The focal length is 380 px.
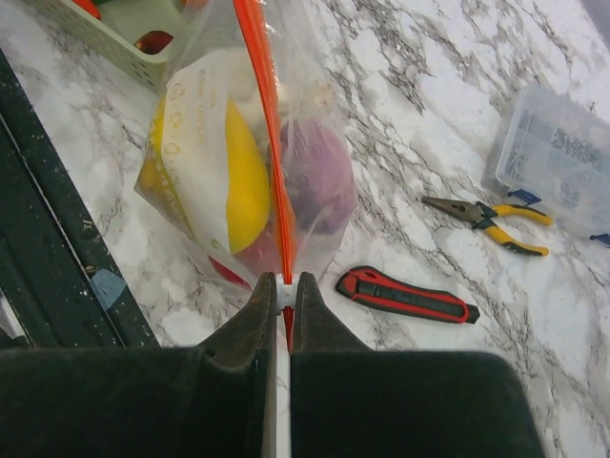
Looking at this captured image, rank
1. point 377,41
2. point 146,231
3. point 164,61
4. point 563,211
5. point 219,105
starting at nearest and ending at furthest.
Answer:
point 219,105 < point 164,61 < point 146,231 < point 563,211 < point 377,41

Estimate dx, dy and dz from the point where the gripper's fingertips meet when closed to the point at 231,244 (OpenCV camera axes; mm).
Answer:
(-30, -13, 28)

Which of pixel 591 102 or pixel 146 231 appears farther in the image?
pixel 591 102

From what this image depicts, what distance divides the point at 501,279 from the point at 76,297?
447mm

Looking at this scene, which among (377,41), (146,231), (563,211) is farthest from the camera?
(377,41)

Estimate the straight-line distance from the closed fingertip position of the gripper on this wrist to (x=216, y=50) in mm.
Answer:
127

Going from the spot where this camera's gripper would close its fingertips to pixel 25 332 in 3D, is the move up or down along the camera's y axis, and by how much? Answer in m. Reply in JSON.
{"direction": "down", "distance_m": 0.070}

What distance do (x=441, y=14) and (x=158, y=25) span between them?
1.148ft

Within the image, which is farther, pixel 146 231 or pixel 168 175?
pixel 146 231

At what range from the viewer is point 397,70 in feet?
1.484

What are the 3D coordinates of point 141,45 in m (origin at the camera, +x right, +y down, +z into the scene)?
(-0.152, -0.170, 0.340)

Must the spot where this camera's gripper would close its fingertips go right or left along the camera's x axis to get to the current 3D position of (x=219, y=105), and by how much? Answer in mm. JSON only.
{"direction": "left", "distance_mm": 37}

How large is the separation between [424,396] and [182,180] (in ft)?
0.579

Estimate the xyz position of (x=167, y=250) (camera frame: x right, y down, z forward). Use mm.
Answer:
(-137, 19, 364)

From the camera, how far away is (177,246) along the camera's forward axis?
0.366 meters

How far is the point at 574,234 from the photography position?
18.10 inches

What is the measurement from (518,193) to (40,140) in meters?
0.500

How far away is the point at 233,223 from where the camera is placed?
0.174 m

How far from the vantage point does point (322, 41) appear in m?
0.438

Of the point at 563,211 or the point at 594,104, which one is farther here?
the point at 594,104

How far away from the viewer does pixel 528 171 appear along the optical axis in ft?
1.355

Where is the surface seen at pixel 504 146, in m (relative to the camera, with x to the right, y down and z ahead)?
(0.224, -0.096, 0.422)

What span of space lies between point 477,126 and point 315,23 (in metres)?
0.233

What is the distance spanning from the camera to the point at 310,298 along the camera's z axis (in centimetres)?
11.0

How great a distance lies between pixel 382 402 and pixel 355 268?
35.7cm

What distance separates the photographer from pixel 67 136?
1.193ft

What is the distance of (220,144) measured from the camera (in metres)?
0.177
